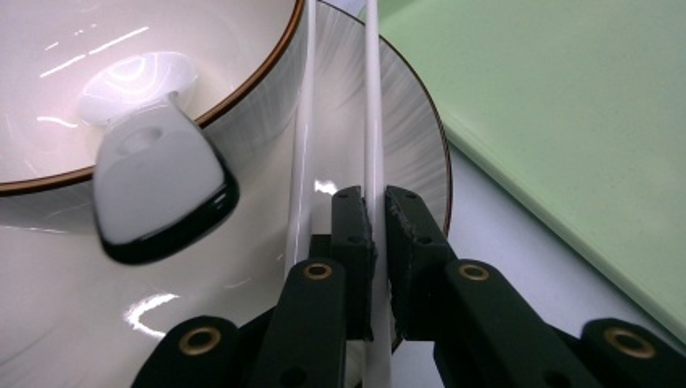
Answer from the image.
the spoon at (x=152, y=180) → the white plate at (x=405, y=146) length = 10 cm
depth of the spoon at (x=152, y=180) = 5 cm
deeper of point (x=562, y=81) and point (x=33, y=141) = point (x=562, y=81)
lens-to-white plate at (x=405, y=146) distance = 13 cm
